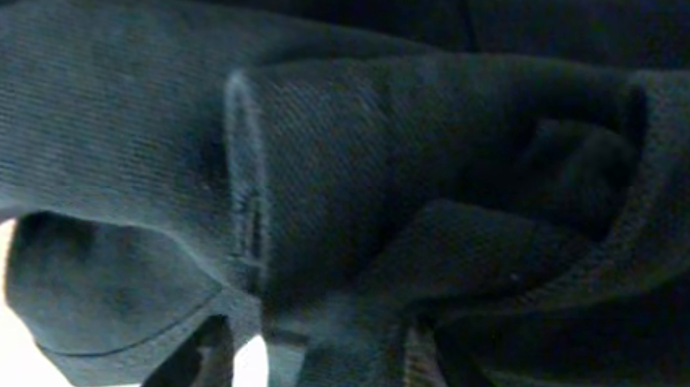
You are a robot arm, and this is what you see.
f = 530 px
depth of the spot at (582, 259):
83 mm
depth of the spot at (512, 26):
116 mm
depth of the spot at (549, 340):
93 mm
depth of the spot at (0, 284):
198 mm
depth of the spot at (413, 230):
83 mm
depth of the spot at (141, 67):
83 mm
